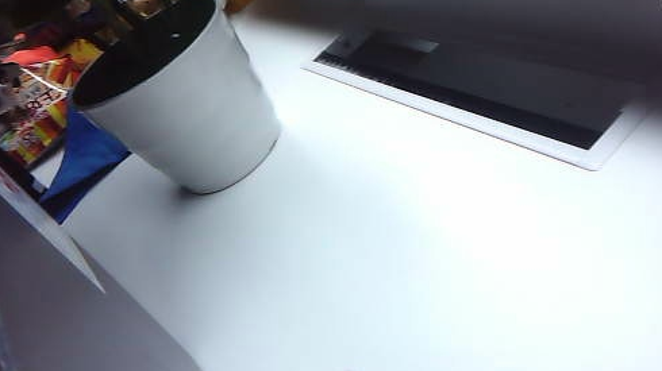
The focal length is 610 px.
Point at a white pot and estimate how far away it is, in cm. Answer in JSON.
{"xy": [200, 120], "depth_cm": 52.7}
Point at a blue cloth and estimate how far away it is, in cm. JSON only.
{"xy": [92, 151], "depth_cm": 76.7}
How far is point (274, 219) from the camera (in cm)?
51.7
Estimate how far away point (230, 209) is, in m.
0.56
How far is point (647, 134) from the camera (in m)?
0.40
